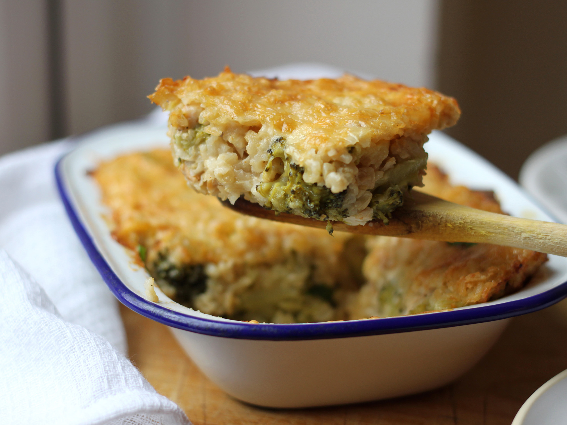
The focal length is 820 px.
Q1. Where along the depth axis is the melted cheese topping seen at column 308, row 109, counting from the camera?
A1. 11.8 in, roughly.

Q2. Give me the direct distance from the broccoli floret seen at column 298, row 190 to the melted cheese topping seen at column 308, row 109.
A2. Roughly 1.4 in in a straight line.

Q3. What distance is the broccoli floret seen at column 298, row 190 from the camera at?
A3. About 11.1 in.

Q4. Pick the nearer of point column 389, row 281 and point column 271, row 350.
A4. Point column 271, row 350 is nearer.

